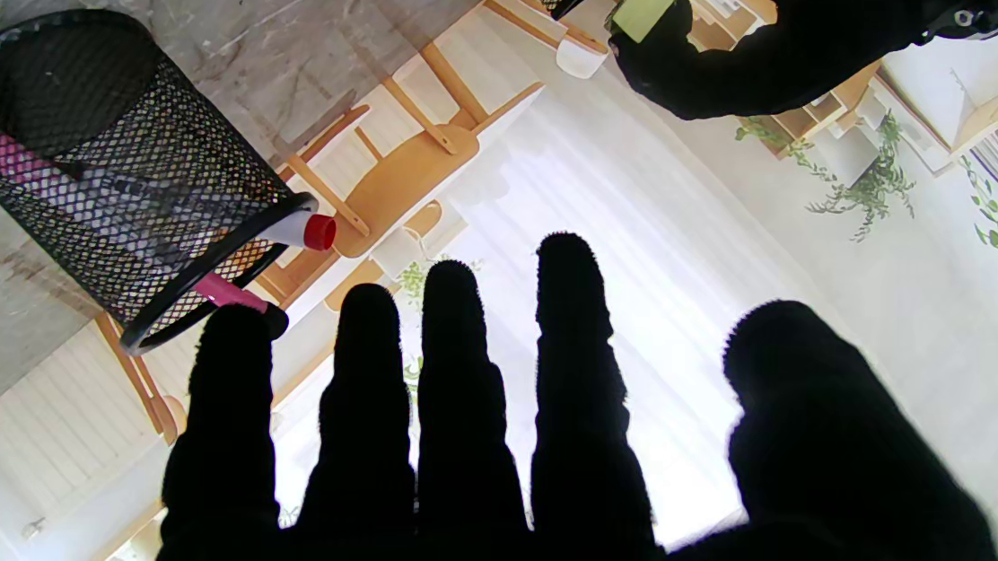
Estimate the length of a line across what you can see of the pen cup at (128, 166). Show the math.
True span ≈ 7.8 cm
Endpoints: (42, 247), (204, 96)
Apparent span = √((204 − 42)² + (247 − 96)²) = 221 px
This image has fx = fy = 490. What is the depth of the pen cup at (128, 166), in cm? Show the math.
Distance = focal length × true span ÷ apparent span = 490 × 7.8 ÷ 221 = 17.3 cm
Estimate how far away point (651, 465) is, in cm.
44.9
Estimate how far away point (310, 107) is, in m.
0.408
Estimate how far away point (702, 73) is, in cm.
27.1
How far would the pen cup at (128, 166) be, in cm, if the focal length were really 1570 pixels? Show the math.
Distance = focal length × true span ÷ apparent span = 1570 × 7.8 ÷ 221 = 55.4 cm
